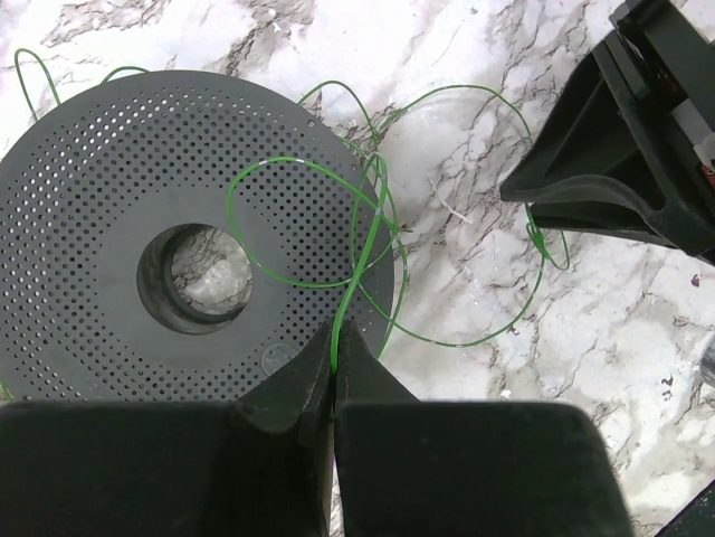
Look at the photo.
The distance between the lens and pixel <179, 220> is 21.2 centimeters.
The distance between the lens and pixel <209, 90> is 20.9 centimeters.
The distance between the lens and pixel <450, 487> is 3.0 centimeters.
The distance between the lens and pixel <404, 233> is 29.6 centimeters.
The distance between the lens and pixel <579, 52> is 30.5 centimeters.
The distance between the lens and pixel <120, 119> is 20.4 centimeters.
